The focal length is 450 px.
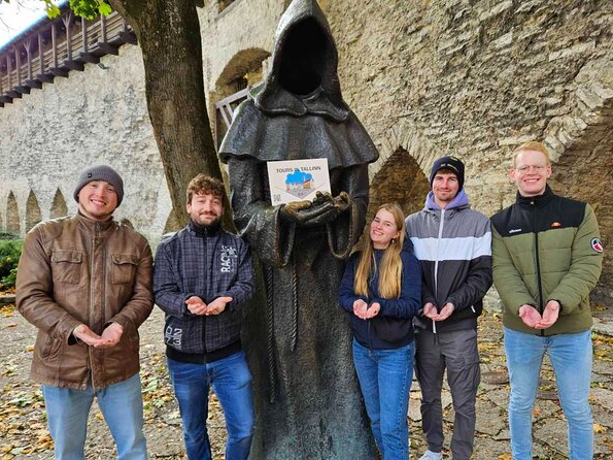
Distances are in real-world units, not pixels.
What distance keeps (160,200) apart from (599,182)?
41.4 ft

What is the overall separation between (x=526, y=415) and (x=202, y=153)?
3.29 meters

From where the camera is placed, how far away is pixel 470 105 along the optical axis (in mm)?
6612

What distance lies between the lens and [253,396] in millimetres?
2091

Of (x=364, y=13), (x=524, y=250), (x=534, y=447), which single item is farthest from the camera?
(x=364, y=13)

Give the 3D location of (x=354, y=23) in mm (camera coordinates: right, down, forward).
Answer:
(954, -4065, 8757)

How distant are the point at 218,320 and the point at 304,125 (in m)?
0.95

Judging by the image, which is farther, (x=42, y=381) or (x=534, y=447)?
(x=534, y=447)

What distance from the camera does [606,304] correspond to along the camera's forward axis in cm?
701

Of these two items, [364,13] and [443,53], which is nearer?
[443,53]

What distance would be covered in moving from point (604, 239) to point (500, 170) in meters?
2.54

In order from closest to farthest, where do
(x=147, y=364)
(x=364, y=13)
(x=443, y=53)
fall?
1. (x=147, y=364)
2. (x=443, y=53)
3. (x=364, y=13)

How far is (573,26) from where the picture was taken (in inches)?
204

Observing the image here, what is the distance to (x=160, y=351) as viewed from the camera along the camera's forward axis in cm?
533

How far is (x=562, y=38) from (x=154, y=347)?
6.20 metres

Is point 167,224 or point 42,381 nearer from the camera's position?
point 42,381

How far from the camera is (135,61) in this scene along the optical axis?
50.0ft

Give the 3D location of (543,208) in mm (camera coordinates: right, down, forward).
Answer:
(1140, -101, 2124)

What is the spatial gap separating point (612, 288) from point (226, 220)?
21.4ft

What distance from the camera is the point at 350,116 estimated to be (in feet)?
6.83

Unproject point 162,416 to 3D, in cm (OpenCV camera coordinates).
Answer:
(-117, 151, 363)

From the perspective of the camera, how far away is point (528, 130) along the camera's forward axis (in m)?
5.78

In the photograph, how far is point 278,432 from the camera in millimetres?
2085
